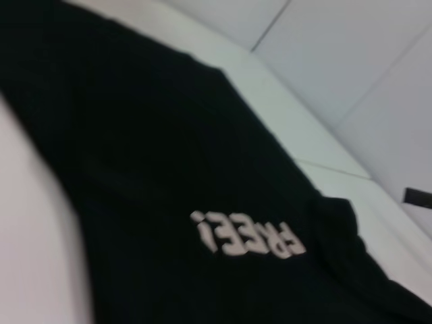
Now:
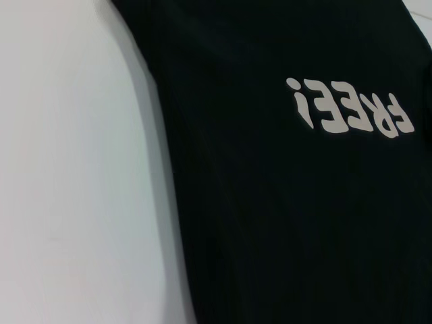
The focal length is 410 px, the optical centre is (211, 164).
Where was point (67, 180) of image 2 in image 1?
out of view
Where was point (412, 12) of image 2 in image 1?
[298, 158]
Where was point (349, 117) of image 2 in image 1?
[247, 242]
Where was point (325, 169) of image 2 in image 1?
[226, 285]
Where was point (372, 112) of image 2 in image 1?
[268, 237]
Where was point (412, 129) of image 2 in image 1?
[303, 251]
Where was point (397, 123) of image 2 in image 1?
[289, 246]
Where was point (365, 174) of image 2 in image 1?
[263, 289]
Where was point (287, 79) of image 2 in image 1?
[193, 212]
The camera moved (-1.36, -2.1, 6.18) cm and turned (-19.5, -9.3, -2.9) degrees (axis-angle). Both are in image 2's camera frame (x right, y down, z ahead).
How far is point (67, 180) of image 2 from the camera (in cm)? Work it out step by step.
Same point in image 1: out of view, so can't triangulate
Depth by eye ≈ 19.6 cm
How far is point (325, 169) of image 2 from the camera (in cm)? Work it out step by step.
Same point in image 1: (226, 285)
Lens distortion: small
Without the rotation = (226, 285) rotated by (19.5, 9.3, 2.9) degrees = (290, 145)
Disparity in x = 290 - 325 = -35 px
Pixels from centre = 290 - 211 = 79 px
Depth = (focal length * move right - pixels from centre * move ahead) / disparity = (410 * (-1.36) - 79 * 6.18) / (-35) = (-557.6 - 488.22) / (-35) = -1045.82 / (-35) = 29.9 cm
